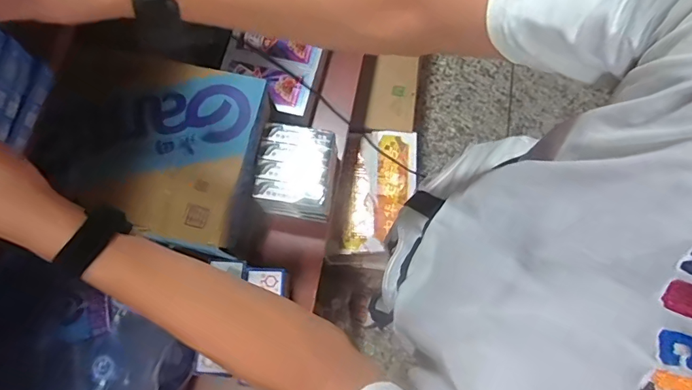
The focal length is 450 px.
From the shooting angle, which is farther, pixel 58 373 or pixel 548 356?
pixel 58 373

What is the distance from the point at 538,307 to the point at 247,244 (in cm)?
67.5

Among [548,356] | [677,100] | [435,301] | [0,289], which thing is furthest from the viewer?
[0,289]

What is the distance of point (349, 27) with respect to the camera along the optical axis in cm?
37.7

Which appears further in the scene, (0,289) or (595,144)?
(0,289)

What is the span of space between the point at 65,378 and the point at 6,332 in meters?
0.096

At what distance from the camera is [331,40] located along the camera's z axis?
1.281 ft

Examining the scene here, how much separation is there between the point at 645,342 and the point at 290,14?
1.092 feet

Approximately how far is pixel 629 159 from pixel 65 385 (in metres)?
0.711

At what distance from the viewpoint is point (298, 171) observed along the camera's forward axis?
2.673ft

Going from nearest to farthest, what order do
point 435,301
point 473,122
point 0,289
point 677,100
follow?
point 677,100
point 435,301
point 0,289
point 473,122

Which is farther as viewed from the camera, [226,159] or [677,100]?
[226,159]

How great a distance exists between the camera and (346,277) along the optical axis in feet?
5.064

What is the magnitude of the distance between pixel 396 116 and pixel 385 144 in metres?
0.084

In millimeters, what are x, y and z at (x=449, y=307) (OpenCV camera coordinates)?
(93, 101, 405)

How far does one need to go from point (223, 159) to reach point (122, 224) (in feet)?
0.597

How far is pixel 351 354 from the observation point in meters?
0.404

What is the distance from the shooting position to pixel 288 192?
2.643 ft

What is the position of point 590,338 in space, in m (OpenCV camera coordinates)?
(0.131, 0.077, 0.241)

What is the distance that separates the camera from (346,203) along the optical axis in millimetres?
1088

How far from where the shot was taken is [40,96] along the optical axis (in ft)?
1.628

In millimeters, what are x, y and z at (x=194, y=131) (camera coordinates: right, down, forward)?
(-249, -105, 738)

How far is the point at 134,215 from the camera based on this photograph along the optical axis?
701mm
